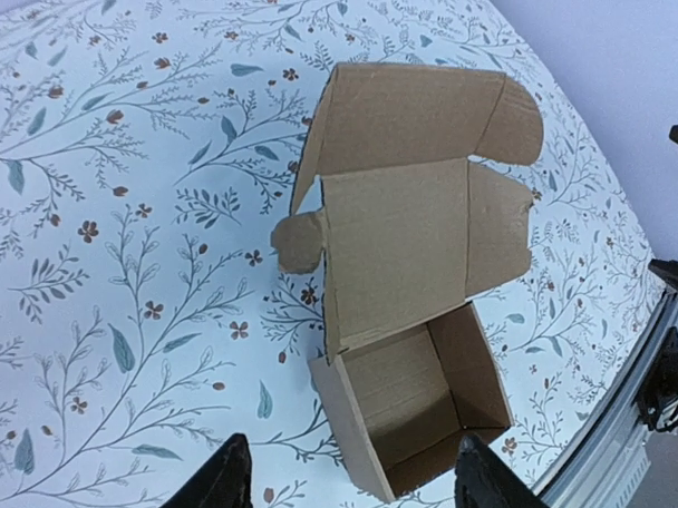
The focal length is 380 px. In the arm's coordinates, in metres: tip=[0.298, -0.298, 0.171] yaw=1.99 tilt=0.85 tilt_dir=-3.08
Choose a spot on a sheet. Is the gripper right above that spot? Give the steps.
Sheet: at (157, 338)
Where the gripper would land: (262, 413)
Offset right in the picture ≈ -0.076 m
Offset up in the picture ≈ 0.046 m
Picture right, in the arm's axes = (cos(yaw), sin(yaw)) = (cos(1.99), sin(1.99)) = (-0.407, 0.913)
Picture up, in the arm's axes = (-sin(yaw), cos(yaw)) = (-0.913, -0.407)
Move = offset right × picture right + offset up × picture up = -0.076 × (-0.407, 0.913) + 0.046 × (-0.913, -0.407) = (-0.011, -0.088) m
Target = tip + move = (0.298, -0.298) + (-0.011, -0.088) = (0.287, -0.386) m
Distance to move = √((-0.011)² + (-0.088)²) = 0.089 m
Lined up (within 0.02 m)? 0.089 ≥ 0.02, so no
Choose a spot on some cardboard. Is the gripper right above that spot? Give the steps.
Cardboard: at (417, 231)
Where the gripper would land: (262, 413)
Offset right in the picture ≈ 0.069 m
Offset up in the picture ≈ 0.108 m
Picture right, in the arm's axes = (cos(yaw), sin(yaw)) = (cos(1.99), sin(1.99)) = (-0.407, 0.913)
Picture up, in the arm's axes = (-sin(yaw), cos(yaw)) = (-0.913, -0.407)
Move = offset right × picture right + offset up × picture up = 0.069 × (-0.407, 0.913) + 0.108 × (-0.913, -0.407) = (-0.127, 0.019) m
Target = tip + move = (0.298, -0.298) + (-0.127, 0.019) = (0.171, -0.279) m
Distance to move = √((-0.127)² + 0.019²) = 0.128 m
Lined up (within 0.02 m)? 0.128 ≥ 0.02, so no
